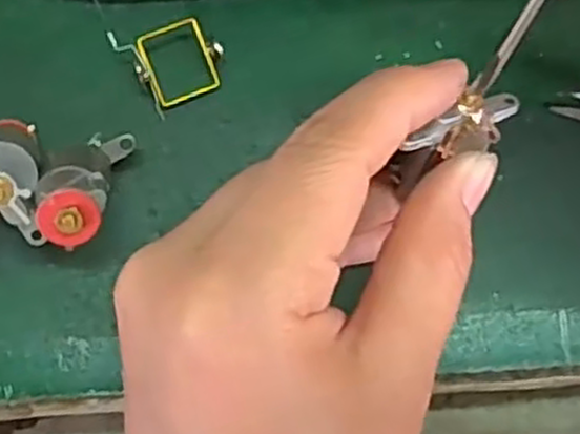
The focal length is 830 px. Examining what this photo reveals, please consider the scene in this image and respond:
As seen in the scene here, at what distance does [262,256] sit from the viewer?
0.15 m

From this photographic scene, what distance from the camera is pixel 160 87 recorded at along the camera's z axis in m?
0.22

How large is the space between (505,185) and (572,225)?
0.77 inches

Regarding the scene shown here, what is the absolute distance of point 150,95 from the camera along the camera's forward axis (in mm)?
218

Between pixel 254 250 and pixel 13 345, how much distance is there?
88mm

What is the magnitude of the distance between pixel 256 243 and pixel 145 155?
0.265ft

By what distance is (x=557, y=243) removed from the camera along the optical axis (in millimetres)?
221

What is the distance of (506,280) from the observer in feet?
0.72

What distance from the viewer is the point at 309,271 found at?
150 millimetres

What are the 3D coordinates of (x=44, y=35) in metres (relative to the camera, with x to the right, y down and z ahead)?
(-0.068, -0.050, 0.223)

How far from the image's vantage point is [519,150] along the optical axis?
0.738 ft

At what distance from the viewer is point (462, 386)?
0.21 metres

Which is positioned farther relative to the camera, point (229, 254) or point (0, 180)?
point (0, 180)

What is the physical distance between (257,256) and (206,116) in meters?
0.08

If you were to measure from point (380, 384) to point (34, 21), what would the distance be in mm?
138

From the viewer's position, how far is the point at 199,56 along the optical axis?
220mm

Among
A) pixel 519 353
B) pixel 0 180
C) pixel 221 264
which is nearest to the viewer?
pixel 221 264

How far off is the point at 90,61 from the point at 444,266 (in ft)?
0.36

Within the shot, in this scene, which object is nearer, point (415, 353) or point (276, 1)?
point (415, 353)

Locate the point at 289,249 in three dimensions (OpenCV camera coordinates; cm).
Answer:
(0.0, 0.6, 14.8)

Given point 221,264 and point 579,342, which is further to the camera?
point 579,342

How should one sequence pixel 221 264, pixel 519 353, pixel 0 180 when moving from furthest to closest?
pixel 519 353
pixel 0 180
pixel 221 264

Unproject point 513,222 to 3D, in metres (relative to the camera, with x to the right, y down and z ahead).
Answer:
(0.058, 0.001, 0.221)
